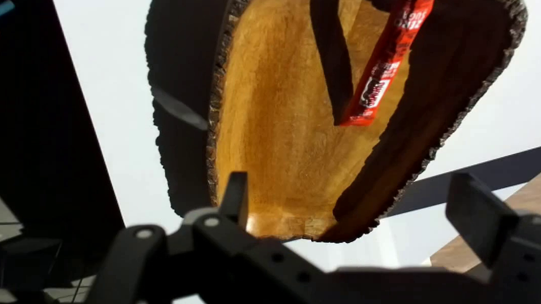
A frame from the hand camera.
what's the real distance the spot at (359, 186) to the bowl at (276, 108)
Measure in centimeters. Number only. 19.2
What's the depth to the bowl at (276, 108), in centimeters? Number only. 40.4
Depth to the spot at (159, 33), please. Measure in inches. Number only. 13.5
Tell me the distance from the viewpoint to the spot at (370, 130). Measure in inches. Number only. 17.3
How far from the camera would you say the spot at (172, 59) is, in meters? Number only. 0.367
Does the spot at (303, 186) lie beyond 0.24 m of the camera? yes
